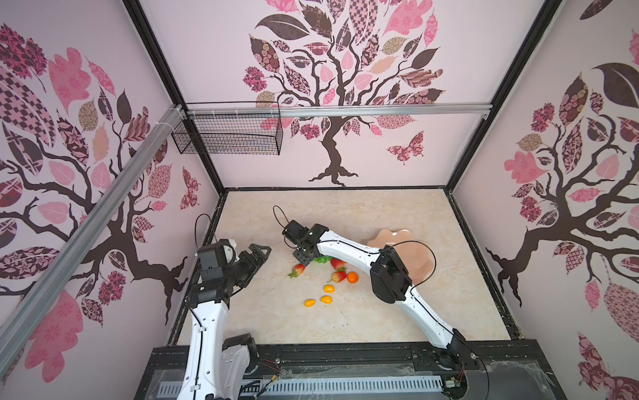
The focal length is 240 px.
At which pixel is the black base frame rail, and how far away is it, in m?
(503, 366), 0.745 m
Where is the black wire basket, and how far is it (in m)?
(217, 123), 0.943 m
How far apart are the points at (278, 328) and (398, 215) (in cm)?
70.0
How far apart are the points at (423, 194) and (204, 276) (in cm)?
104.3
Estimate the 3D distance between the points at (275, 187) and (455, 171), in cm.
91.0
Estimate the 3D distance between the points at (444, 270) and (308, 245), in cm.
58.9
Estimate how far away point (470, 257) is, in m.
0.991
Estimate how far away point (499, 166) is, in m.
0.913
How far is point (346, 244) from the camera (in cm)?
65.7
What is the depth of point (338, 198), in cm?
121.0
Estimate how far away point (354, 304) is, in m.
0.869
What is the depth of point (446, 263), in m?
0.967
